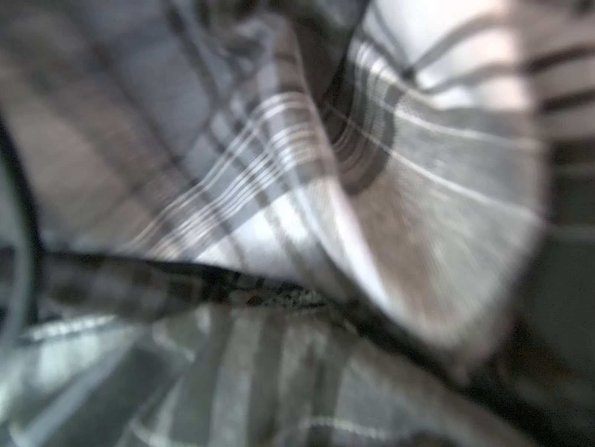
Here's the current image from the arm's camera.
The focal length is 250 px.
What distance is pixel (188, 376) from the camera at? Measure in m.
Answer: 0.08 m
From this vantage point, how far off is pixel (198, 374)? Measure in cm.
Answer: 8 cm
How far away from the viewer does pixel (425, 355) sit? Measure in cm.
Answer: 8 cm
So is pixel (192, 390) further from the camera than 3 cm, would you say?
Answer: Yes
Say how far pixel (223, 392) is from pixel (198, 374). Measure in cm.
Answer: 1 cm
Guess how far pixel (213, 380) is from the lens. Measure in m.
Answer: 0.08 m
